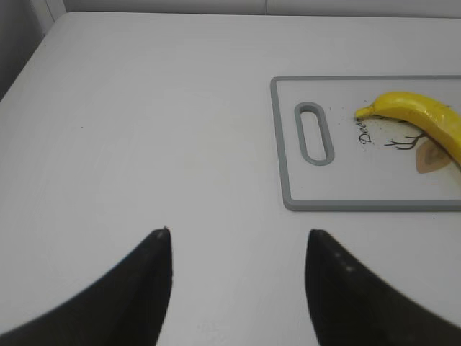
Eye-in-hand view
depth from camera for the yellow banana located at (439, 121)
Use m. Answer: 0.427m
